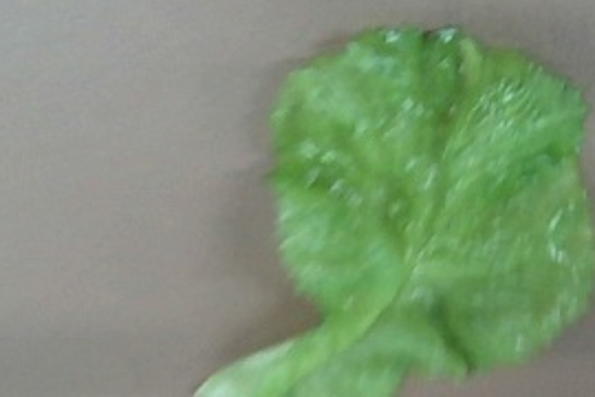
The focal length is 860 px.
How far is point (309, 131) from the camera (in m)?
0.284
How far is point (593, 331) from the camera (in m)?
0.331
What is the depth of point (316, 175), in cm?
28.6
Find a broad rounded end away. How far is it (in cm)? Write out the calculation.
Pixel: (430, 223)
Endpoints: (274, 202), (591, 287)
Size in pixels = sqrt((591 - 274)**2 + (287 - 202)**2) = 328 px
Real size ~ 11.8 cm
Depth = focal length * real size / size in pixels = 860 * 11.8 / 328 = 30.9 cm
